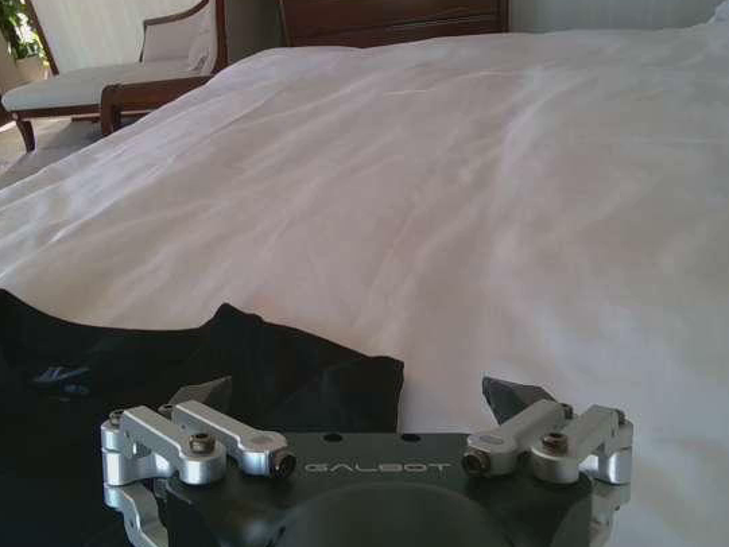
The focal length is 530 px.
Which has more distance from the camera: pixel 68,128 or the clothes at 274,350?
pixel 68,128

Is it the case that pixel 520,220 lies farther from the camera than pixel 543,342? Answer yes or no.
yes

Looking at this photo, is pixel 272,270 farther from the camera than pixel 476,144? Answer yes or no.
no

